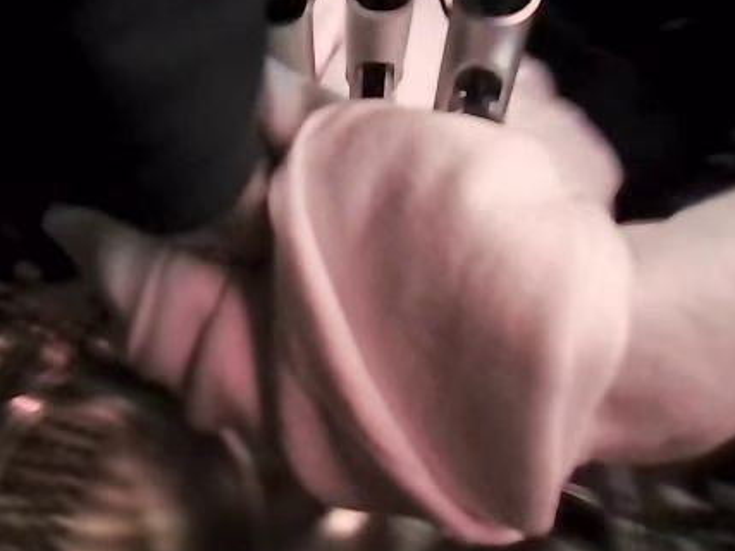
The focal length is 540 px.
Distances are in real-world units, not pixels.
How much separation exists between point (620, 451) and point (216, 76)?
0.272 feet

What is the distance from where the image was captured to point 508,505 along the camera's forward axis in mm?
90

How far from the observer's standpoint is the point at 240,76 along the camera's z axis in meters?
0.069

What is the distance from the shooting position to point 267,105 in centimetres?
9.8

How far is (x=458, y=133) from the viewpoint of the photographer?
0.085 m

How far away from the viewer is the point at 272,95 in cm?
9.9

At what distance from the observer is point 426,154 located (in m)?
0.083

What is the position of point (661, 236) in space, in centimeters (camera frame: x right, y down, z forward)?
(4.5, -0.6, 9.1)

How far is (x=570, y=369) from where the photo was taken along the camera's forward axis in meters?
0.077

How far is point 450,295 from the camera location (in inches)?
3.16

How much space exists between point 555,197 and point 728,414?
4.1cm

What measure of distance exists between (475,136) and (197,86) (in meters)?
0.042

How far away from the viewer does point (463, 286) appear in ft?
0.259

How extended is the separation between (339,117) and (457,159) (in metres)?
0.024

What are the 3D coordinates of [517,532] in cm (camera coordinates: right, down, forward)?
(2.4, 4.1, 9.2)

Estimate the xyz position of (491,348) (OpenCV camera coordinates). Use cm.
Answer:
(1.7, 1.0, 7.9)
